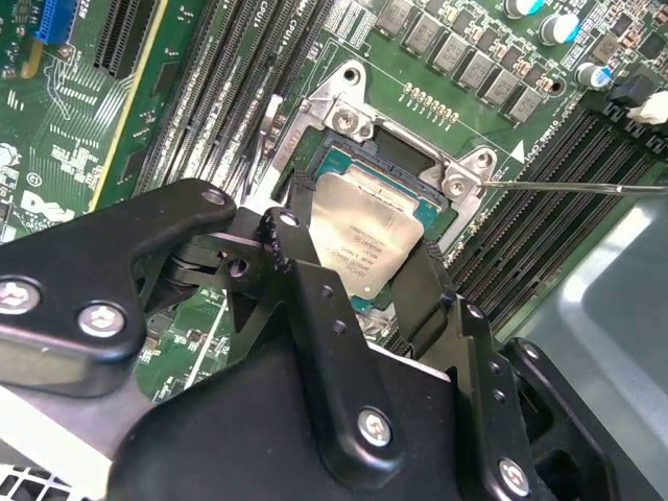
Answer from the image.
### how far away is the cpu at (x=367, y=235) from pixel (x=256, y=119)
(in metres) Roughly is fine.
0.06 metres

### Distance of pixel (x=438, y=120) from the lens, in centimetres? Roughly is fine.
14 centimetres from the camera.

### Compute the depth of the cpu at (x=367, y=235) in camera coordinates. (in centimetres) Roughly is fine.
15 centimetres or so.

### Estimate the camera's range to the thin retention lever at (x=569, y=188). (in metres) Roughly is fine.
Somewhere near 0.15 metres.

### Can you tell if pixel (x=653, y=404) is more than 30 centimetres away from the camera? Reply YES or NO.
NO.

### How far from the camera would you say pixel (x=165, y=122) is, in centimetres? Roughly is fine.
About 14 centimetres from the camera.

